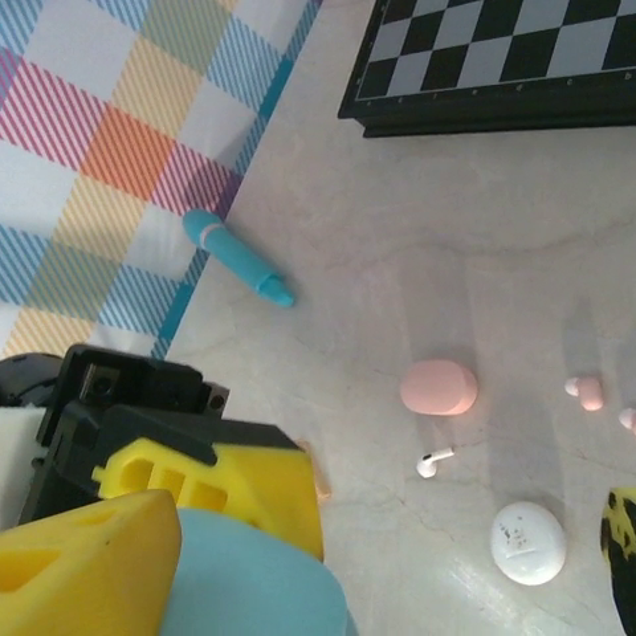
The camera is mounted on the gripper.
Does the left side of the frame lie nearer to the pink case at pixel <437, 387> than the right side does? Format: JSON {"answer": "no"}
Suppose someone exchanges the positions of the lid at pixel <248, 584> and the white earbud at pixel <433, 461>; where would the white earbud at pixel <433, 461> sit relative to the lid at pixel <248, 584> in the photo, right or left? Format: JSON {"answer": "left"}
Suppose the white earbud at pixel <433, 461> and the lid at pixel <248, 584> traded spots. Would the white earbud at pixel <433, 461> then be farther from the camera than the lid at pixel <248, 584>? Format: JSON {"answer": "no"}
